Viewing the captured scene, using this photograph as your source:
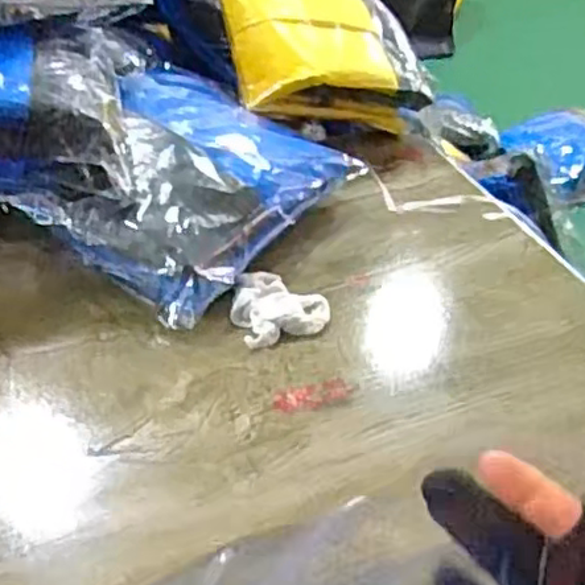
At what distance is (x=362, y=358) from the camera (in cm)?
71.5

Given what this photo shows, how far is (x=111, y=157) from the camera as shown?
0.711 meters

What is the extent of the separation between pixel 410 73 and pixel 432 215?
0.231 metres

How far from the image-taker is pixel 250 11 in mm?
954

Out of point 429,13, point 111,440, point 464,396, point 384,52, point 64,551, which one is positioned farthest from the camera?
point 429,13

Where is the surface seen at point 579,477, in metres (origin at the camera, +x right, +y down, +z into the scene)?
(0.234, 0.151, 0.651)

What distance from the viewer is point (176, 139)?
788 mm

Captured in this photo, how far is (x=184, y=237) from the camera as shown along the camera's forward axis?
70.5 centimetres

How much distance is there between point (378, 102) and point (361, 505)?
572 millimetres

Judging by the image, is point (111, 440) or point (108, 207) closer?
point (111, 440)

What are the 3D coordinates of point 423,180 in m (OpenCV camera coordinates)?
(0.155, -0.133, 0.955)

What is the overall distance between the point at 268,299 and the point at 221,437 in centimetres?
16.0

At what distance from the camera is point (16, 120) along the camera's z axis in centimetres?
68.8

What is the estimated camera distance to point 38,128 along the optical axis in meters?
0.696

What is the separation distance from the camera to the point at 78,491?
23.07 inches

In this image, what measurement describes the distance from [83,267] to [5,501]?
267mm

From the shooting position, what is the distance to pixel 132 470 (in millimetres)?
604

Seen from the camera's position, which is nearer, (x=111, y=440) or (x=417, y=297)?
(x=111, y=440)

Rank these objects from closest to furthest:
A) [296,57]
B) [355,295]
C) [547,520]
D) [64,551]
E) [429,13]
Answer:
1. [547,520]
2. [64,551]
3. [355,295]
4. [296,57]
5. [429,13]

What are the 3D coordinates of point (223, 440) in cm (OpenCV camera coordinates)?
(-5.5, 11.8, 63.4)

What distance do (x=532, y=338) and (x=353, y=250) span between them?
0.686ft

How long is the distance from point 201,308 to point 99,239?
0.367 feet

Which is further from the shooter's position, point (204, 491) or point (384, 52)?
point (384, 52)
